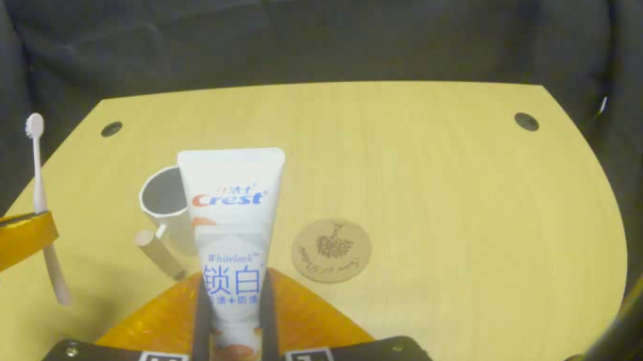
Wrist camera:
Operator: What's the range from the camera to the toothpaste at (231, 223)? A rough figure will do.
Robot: The z-distance from the camera to the toothpaste at (231, 223) is 4 in.
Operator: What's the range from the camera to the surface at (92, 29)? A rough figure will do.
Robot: The z-distance from the camera to the surface at (92, 29) is 22 in.
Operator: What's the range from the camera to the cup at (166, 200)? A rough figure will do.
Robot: The z-distance from the camera to the cup at (166, 200) is 12 in.
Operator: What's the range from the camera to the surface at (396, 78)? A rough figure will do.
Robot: The z-distance from the camera to the surface at (396, 78) is 25 in.
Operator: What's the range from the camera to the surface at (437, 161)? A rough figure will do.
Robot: The z-distance from the camera to the surface at (437, 161) is 17 in.
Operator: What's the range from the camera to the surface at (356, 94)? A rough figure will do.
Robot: The z-distance from the camera to the surface at (356, 94) is 23 in.
